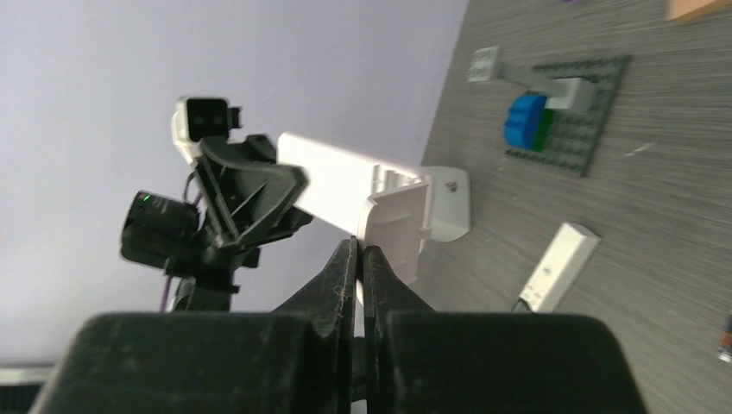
What distance separates the surface at x=342, y=50 from the camera, in cm? A rough figure will do. Use a full sentence.
=> The photo places the surface at x=342, y=50 at a depth of 72 cm.
How far into the scene is the surface at x=318, y=144, counting from the camera, in cm? A rough figure will do. Use a full sentence.
=> From the viewpoint of this photo, the surface at x=318, y=144 is 25 cm away.
Checking: how far is the surface at x=525, y=218 from my camera right now, in cm? A rough figure will do. Use a full sentence.
=> The photo places the surface at x=525, y=218 at a depth of 47 cm.
Need the closer of the surface at x=409, y=298 and the surface at x=694, y=202 to the camera. Use a full sentence.
=> Looking at the surface at x=409, y=298 and the surface at x=694, y=202, the camera sits closer to the surface at x=409, y=298.
Which is nearer to the camera, would you say: the surface at x=45, y=291 or the surface at x=542, y=251? Use a full sentence.
=> Looking at the surface at x=45, y=291 and the surface at x=542, y=251, the camera sits closer to the surface at x=542, y=251.
